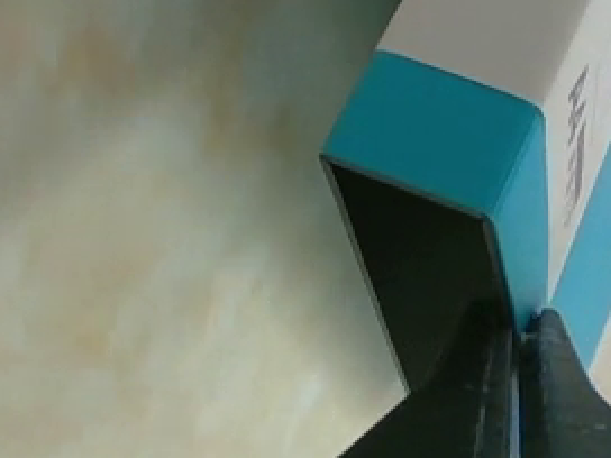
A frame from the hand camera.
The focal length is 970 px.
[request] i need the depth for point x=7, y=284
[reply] 18 cm
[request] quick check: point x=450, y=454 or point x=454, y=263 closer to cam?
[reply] point x=450, y=454
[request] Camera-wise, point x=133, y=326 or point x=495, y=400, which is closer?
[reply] point x=495, y=400
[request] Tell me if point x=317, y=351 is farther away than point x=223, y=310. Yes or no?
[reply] yes
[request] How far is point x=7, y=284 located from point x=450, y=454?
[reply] 11 cm
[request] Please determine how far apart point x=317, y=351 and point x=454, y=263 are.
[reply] 16 cm
